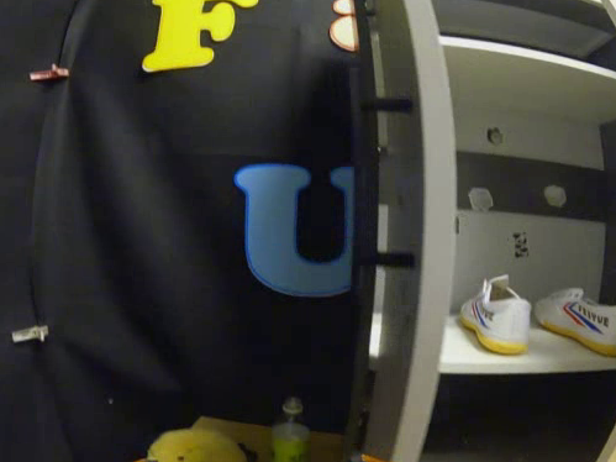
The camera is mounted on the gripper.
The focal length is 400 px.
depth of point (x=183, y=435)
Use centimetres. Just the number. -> 50.7
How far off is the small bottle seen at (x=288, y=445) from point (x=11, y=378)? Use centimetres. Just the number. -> 63.7
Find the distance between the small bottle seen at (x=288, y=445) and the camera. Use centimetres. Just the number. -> 55.5
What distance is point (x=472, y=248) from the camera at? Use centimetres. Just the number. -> 69.0
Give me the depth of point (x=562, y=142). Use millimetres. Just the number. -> 651
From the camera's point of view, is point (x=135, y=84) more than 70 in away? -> Nope.
